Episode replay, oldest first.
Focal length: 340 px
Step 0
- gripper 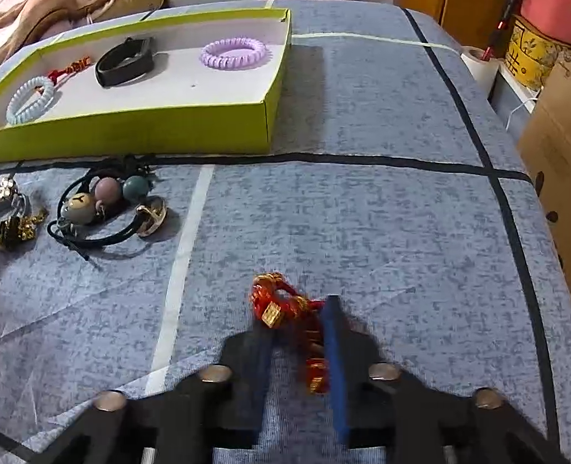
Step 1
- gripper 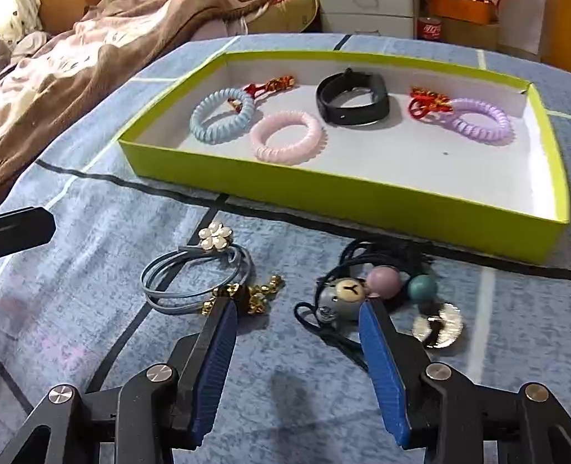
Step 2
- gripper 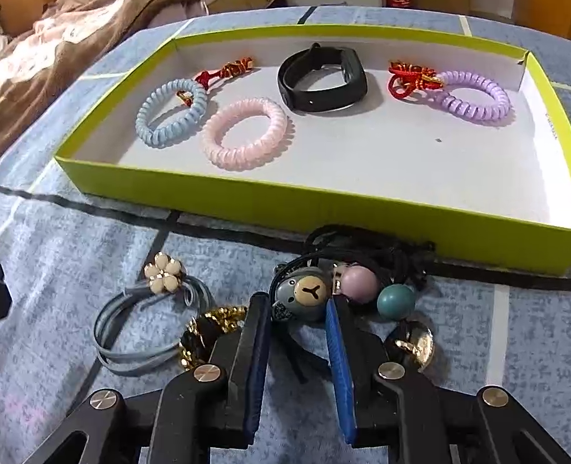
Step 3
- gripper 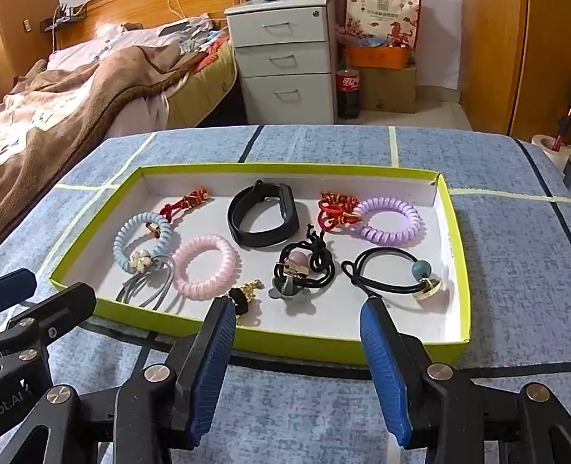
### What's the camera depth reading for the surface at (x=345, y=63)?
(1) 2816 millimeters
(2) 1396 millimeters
(2) 1396 millimeters

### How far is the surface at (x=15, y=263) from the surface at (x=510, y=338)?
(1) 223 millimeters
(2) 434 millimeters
(2) 434 millimeters

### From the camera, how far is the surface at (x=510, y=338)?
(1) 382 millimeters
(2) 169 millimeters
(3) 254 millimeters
(2) 169 millimeters

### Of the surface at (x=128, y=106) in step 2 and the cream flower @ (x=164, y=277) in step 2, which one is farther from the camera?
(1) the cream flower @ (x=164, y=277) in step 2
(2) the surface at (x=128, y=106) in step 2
(2) the surface at (x=128, y=106) in step 2

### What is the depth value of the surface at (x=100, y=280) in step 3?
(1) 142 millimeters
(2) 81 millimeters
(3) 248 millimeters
(3) 248 millimeters

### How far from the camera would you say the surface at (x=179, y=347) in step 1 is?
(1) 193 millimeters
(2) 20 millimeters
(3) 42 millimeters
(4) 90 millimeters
(4) 90 millimeters

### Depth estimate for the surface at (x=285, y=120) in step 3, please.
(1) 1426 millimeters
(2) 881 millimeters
(1) 1426 millimeters

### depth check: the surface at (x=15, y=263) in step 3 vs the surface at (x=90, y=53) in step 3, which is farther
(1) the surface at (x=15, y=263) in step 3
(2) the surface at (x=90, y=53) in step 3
(2) the surface at (x=90, y=53) in step 3

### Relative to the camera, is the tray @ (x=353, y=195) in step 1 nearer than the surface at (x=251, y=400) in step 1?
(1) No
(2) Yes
(1) No

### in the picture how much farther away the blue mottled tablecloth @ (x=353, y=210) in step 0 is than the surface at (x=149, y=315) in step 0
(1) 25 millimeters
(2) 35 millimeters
(1) 25 millimeters

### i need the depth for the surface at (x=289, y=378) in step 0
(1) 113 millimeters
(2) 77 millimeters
(1) 113 millimeters

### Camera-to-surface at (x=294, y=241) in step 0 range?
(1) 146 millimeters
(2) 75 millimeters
(1) 146 millimeters

